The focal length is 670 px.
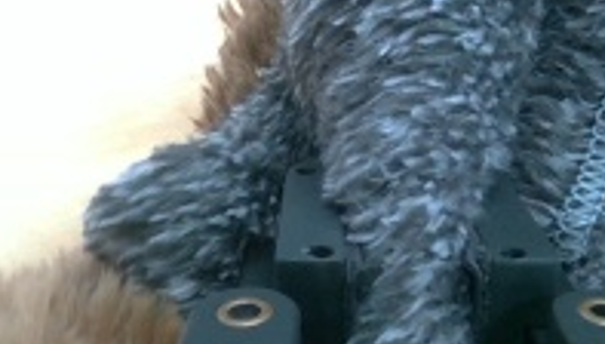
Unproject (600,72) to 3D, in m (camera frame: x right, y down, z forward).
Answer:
(0.053, -0.018, 0.116)

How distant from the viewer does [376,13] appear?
101mm

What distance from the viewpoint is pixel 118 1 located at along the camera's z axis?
0.36m

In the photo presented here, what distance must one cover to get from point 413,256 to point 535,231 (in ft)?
0.06

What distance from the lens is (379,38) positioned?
0.10 m

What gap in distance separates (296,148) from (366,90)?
0.02 meters

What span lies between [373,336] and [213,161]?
4.5 centimetres

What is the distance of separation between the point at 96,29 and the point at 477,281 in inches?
11.59

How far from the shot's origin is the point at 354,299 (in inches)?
3.45

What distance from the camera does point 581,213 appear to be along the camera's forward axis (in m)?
0.11

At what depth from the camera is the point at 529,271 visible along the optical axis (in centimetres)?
8.0

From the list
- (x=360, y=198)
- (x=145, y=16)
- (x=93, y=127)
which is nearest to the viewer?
(x=360, y=198)

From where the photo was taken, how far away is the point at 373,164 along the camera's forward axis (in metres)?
0.10

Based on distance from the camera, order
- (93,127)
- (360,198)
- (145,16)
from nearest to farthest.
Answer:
(360,198) < (93,127) < (145,16)

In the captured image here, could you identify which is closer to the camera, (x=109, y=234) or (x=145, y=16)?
(x=109, y=234)

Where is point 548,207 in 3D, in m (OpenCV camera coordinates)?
(0.043, 0.006, 0.113)

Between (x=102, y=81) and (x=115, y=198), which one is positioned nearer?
(x=115, y=198)

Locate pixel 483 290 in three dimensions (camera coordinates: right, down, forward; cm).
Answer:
(2.3, 1.5, 8.3)

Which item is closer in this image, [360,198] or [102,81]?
[360,198]

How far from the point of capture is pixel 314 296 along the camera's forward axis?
84 mm

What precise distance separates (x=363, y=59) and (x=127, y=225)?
0.04 meters

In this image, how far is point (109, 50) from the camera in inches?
12.84

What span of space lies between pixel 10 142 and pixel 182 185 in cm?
18.0
